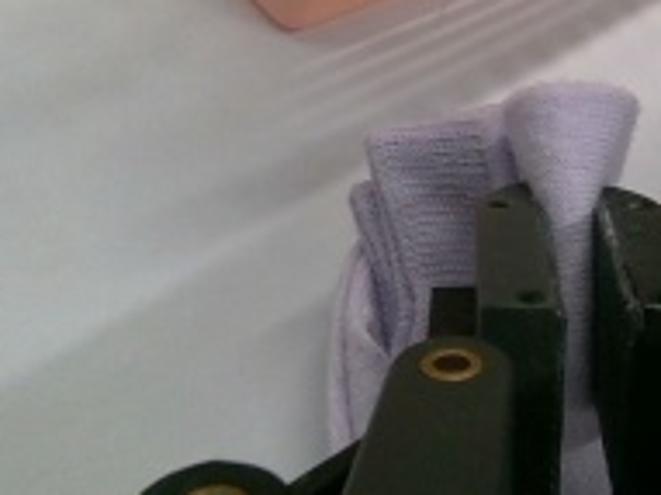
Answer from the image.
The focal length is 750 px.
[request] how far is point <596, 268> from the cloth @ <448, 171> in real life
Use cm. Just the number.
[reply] 3.0
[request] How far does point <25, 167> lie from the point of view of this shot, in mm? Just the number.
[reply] 136
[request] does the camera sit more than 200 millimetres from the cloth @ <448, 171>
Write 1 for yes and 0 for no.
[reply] 0
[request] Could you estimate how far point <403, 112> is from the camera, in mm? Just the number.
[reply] 164
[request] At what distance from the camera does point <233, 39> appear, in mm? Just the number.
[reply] 161
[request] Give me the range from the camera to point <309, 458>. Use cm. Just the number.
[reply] 12.3
